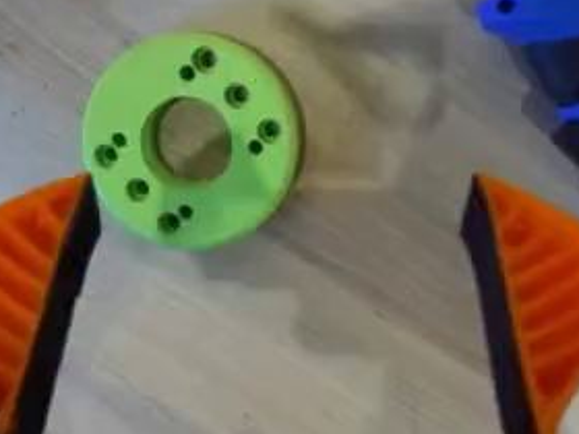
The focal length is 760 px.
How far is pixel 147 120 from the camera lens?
12.07 inches

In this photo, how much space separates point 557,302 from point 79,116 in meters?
0.242

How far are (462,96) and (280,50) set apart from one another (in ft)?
0.252

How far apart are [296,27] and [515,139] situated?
0.100 metres

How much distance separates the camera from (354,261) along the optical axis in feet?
1.071

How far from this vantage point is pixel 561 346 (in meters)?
0.130

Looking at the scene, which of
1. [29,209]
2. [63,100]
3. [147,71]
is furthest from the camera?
[63,100]

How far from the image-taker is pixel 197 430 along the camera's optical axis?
0.351 metres

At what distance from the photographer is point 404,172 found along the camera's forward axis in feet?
1.038

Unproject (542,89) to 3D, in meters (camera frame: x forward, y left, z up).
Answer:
(0.303, -0.101, 0.051)

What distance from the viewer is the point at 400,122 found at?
31.3cm

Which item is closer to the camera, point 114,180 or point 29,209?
point 29,209

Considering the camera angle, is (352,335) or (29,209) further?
(352,335)

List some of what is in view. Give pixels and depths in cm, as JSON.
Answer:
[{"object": "lime-green disc", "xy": [193, 141], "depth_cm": 32.0}]

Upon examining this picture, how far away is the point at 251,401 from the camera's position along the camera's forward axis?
34.5 cm

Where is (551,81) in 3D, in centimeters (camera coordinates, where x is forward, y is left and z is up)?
(27.3, -9.4, 4.9)

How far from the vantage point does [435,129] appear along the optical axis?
31.2cm

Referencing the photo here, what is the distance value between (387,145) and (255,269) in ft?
0.258
